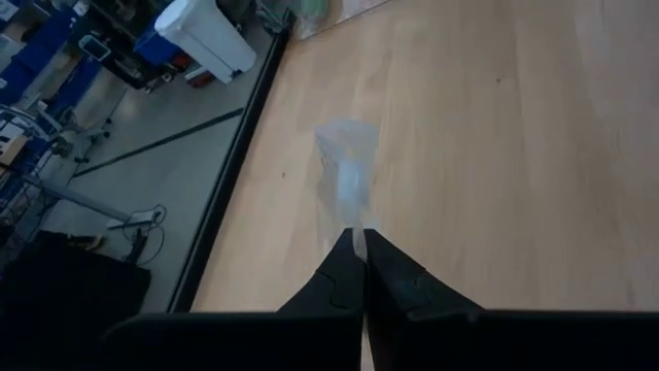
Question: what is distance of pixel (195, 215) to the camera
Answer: Roughly 199 cm from the viewpoint.

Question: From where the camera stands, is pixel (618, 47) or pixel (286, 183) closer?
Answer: Pixel (618, 47) is nearer the lens.

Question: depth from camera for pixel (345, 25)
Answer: Close to 49 cm.

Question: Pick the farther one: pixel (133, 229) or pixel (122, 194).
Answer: The more distant is pixel (122, 194).

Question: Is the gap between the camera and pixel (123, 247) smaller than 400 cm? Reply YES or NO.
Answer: YES

